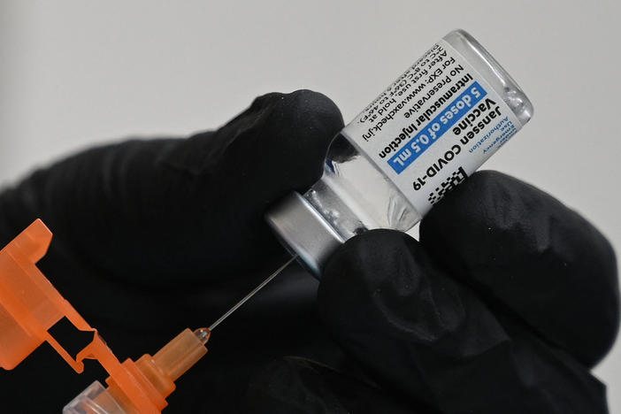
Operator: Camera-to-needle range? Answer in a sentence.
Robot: The distance from the camera to the needle comes out to 149 millimetres.
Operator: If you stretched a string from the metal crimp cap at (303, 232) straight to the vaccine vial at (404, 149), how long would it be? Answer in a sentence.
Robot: From the metal crimp cap at (303, 232) to the vaccine vial at (404, 149) it is 18 millimetres.
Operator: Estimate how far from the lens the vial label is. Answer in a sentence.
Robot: The vial label sits 137 millimetres from the camera.
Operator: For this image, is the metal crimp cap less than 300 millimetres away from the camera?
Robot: yes
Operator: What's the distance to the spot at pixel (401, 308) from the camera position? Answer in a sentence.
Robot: The spot at pixel (401, 308) sits 144 millimetres from the camera.
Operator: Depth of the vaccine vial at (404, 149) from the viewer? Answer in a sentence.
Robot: Relative to the camera, the vaccine vial at (404, 149) sits at a depth of 137 millimetres.
